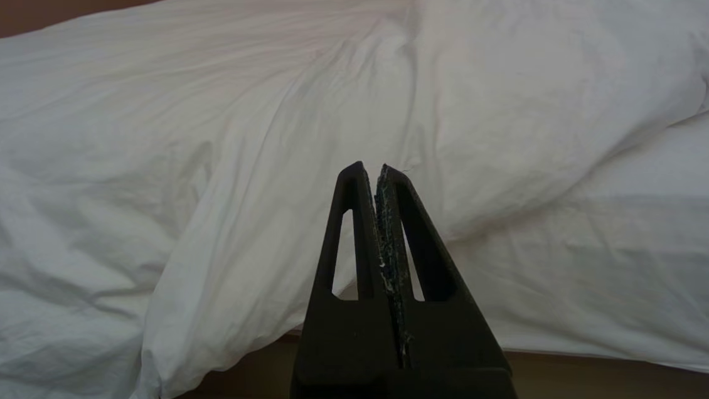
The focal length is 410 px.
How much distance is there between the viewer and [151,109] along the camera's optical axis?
49.5 cm

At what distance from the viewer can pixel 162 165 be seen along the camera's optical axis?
17.56 inches

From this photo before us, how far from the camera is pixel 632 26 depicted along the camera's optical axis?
0.450 m

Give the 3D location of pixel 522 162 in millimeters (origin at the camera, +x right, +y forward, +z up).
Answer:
(162, 391, 36)

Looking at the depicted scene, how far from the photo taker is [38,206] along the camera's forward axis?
1.481 feet

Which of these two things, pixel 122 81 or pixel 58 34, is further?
pixel 58 34

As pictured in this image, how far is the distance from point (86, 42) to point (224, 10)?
0.431 metres

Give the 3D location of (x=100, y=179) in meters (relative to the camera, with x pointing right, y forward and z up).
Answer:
(-0.289, 0.446, 0.023)

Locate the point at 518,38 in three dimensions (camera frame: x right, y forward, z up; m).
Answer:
(0.188, 0.461, 0.185)

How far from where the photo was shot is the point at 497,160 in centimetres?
39.2

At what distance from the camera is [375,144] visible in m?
0.400

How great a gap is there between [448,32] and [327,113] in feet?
0.591

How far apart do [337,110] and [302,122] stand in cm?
4.1

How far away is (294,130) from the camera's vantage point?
434 mm

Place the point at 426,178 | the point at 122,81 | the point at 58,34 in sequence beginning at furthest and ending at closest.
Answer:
1. the point at 58,34
2. the point at 122,81
3. the point at 426,178

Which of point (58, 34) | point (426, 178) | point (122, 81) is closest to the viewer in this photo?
point (426, 178)

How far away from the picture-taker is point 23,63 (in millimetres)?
630

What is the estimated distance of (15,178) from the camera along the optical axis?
46.1cm

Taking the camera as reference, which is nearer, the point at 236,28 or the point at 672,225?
the point at 672,225

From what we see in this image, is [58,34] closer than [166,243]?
No

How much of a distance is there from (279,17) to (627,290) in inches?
35.27

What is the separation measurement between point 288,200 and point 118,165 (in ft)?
0.694

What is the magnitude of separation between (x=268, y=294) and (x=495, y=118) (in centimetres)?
28.6
